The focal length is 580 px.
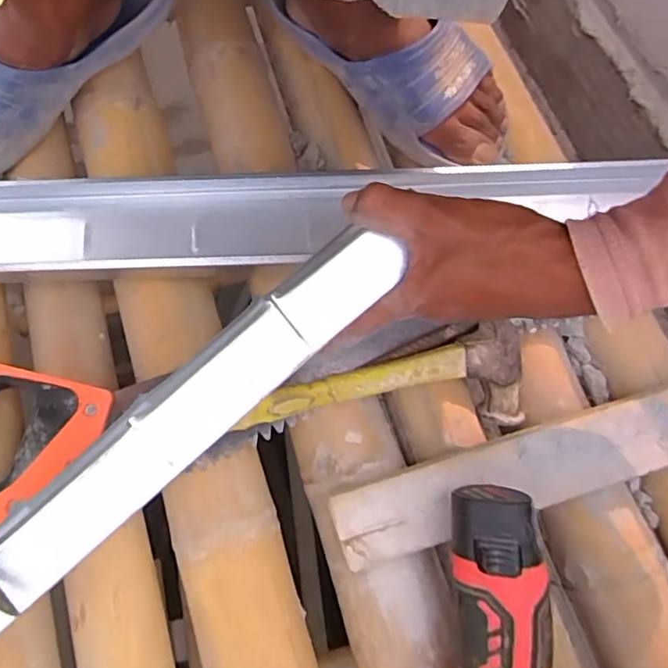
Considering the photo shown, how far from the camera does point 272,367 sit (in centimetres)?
32.3

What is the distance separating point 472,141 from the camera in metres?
0.499

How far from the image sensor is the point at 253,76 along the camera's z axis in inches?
20.16

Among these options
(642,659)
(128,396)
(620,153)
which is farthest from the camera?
(620,153)

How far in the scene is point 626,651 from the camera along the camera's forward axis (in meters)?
0.480

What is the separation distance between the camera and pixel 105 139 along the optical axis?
17.83 inches

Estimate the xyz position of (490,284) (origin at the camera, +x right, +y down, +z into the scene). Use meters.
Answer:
(0.077, -0.029, 0.316)

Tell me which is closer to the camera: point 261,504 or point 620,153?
point 261,504

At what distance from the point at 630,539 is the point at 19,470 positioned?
0.428 metres

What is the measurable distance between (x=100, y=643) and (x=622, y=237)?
394 mm

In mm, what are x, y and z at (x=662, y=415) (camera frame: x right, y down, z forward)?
(223, 48, 467)

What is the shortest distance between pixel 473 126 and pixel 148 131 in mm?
279

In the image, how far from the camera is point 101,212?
441 mm

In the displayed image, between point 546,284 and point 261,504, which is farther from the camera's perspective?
point 261,504

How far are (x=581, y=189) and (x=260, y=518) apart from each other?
359 mm

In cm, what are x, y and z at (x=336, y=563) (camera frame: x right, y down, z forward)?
(-0.4, 15.5, 45.0)

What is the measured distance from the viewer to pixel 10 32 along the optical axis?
0.376 metres

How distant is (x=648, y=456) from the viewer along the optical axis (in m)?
0.457

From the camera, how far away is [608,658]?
48.9 centimetres

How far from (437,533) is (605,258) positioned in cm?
22.4

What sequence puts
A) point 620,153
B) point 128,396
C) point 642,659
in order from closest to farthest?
1. point 128,396
2. point 642,659
3. point 620,153

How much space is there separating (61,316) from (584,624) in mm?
450

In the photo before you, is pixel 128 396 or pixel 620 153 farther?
pixel 620 153
